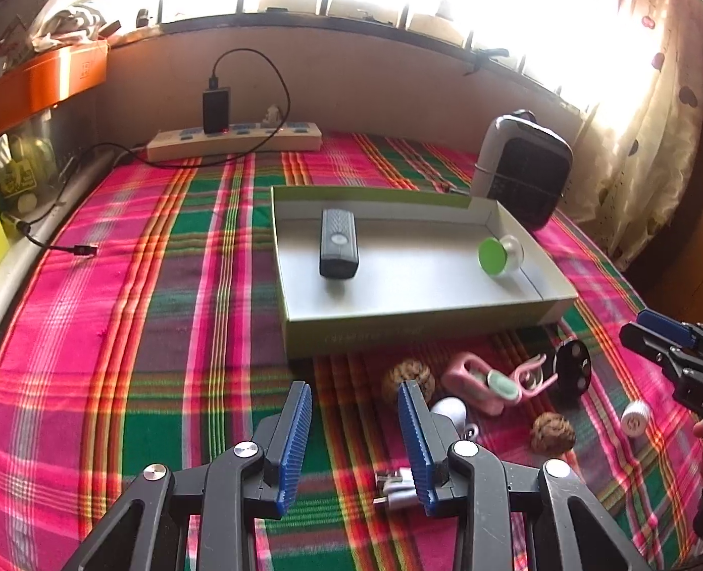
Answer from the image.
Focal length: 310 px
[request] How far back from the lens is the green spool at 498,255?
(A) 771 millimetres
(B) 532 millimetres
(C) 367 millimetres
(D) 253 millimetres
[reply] D
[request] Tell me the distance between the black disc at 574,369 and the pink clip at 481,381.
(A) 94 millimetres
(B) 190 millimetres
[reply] A
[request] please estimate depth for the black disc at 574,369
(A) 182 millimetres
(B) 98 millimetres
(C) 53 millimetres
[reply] A
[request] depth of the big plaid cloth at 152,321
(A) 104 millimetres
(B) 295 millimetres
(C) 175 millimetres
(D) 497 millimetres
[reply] C
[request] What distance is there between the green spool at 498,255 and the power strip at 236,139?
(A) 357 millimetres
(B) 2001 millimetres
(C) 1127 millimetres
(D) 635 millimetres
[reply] A
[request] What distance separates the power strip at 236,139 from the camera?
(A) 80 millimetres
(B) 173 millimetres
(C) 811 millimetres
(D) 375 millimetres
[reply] D
